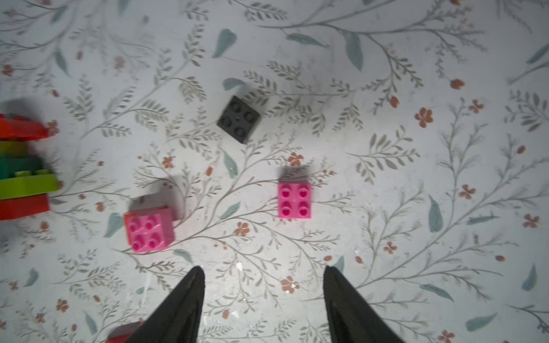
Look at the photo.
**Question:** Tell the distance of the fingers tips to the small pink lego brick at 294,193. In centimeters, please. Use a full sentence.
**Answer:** From the fingertips, the distance to the small pink lego brick at 294,193 comes to 9.7 centimetres.

